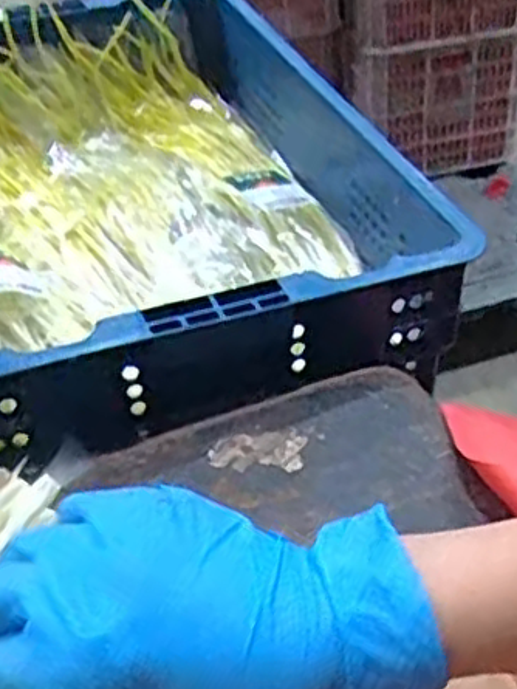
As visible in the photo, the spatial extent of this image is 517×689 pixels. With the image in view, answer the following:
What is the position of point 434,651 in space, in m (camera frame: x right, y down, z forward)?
(0.051, 0.090, 0.251)

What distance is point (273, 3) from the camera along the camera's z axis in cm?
201.9

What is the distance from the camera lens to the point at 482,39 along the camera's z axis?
2.088 meters

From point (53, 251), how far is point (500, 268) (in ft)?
4.521

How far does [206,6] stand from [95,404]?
0.544 meters

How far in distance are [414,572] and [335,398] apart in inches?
12.76

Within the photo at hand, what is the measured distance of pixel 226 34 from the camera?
1001mm

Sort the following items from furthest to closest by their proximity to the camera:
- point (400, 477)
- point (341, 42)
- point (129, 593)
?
point (341, 42), point (400, 477), point (129, 593)

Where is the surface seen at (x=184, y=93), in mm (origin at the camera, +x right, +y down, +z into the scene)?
(-73, -259, 1045)

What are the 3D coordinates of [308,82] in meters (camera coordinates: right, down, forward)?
(0.049, -0.229, 0.869)

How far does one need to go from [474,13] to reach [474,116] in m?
0.228

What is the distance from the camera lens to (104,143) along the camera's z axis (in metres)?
1.020

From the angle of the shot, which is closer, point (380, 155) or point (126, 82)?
point (380, 155)

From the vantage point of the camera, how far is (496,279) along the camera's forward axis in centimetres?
202.0

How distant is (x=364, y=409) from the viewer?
57.1 cm

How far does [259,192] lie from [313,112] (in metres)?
0.089

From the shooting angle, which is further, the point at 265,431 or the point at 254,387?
the point at 254,387

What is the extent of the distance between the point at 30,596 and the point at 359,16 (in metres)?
1.959

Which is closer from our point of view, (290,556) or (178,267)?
(290,556)

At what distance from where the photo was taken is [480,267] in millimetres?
2048

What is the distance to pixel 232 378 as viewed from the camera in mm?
632

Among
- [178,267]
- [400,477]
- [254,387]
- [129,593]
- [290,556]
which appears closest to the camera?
[129,593]

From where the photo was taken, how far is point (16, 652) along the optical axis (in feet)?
0.815
